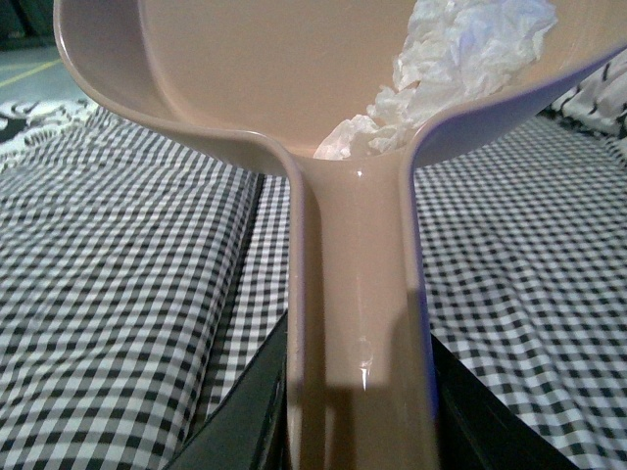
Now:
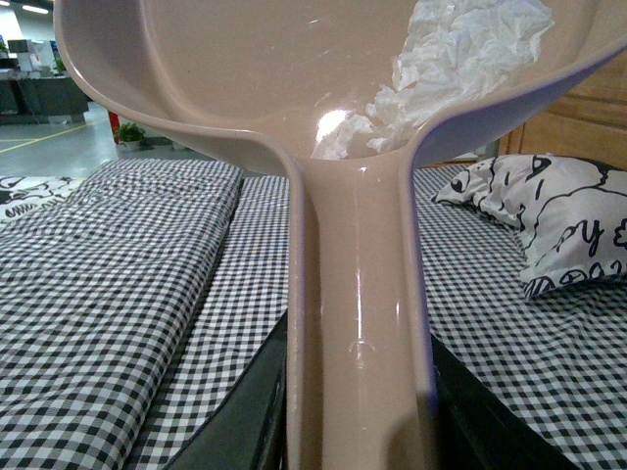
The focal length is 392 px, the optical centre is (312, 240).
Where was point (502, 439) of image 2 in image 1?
on the gripper
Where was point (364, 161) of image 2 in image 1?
moved
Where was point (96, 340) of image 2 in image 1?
[139, 285]
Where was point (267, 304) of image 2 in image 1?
hidden
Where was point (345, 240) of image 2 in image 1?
moved
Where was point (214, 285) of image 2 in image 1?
[259, 214]
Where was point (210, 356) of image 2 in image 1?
[267, 298]
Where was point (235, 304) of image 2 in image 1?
[287, 235]
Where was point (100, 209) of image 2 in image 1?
[123, 132]
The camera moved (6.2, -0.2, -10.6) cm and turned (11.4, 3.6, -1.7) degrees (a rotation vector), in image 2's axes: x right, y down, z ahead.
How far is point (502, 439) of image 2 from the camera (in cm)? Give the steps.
Match in image 1: it moves with the camera, so can't triangulate
Estimated depth ~ 6.2 cm
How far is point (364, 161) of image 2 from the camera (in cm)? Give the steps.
Match in image 1: it moved, so can't triangulate
Estimated depth ~ 10.0 cm
